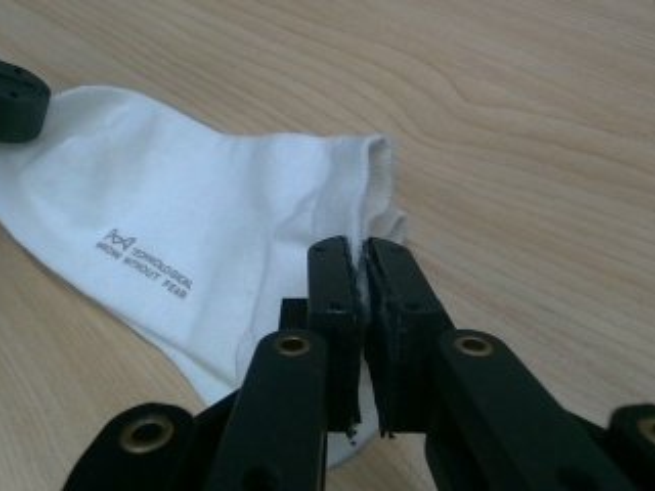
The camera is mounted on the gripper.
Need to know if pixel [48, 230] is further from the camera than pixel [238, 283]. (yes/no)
yes

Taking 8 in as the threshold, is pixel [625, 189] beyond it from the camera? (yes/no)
no

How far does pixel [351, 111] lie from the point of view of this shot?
7.5 in

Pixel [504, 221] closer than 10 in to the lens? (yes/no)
yes

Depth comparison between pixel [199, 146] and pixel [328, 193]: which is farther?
pixel [199, 146]

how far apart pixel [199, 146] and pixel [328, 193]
3.0 in

